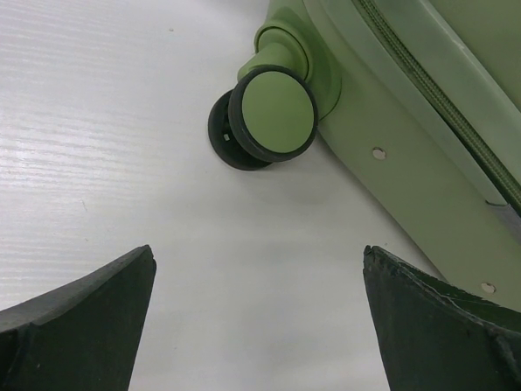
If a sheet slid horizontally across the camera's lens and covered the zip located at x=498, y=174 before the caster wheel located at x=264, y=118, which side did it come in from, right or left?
right
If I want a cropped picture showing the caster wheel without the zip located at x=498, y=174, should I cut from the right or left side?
right
